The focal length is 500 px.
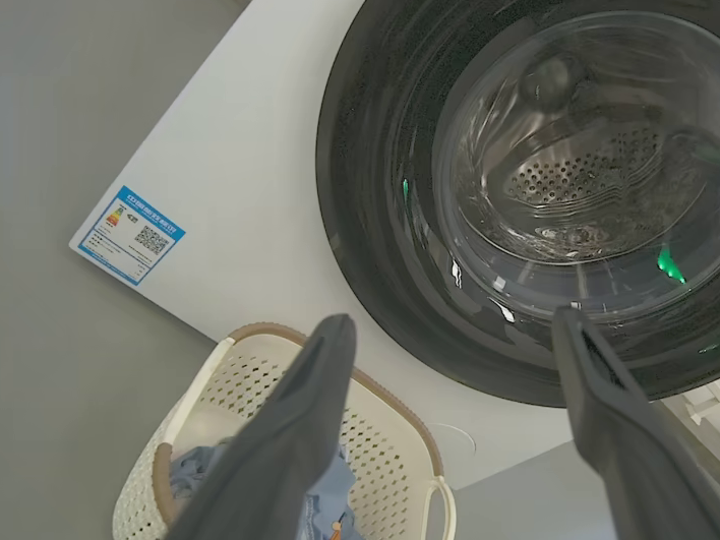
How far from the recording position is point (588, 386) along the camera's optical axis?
0.082 m

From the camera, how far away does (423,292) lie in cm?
46.9

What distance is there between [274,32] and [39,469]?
0.394m

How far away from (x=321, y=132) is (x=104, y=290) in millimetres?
324

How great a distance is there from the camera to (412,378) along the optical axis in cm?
59.4

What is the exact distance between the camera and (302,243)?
0.499 metres

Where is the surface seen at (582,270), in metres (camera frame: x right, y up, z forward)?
(0.230, -0.003, 0.495)

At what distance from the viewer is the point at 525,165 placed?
452 millimetres

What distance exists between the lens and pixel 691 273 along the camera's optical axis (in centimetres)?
42.9

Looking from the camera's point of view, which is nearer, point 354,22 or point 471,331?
point 354,22

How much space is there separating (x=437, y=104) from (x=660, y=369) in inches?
13.39

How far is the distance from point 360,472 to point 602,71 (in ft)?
1.664

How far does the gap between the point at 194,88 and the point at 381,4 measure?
0.174 meters

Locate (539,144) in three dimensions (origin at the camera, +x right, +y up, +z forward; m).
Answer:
(0.163, 0.114, 0.437)

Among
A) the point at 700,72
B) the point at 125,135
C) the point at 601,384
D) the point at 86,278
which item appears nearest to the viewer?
the point at 601,384

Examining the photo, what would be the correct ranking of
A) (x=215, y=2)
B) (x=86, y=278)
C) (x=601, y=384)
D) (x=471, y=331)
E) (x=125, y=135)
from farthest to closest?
(x=215, y=2)
(x=125, y=135)
(x=86, y=278)
(x=471, y=331)
(x=601, y=384)

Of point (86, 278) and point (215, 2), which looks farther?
point (215, 2)

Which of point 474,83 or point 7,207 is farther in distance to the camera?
point 7,207

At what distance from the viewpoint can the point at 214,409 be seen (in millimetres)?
580

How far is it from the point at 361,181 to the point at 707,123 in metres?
0.297

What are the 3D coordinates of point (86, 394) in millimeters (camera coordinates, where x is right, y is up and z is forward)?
(-243, -112, 521)

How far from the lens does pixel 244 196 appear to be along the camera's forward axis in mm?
478

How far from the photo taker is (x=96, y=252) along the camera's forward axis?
558 millimetres
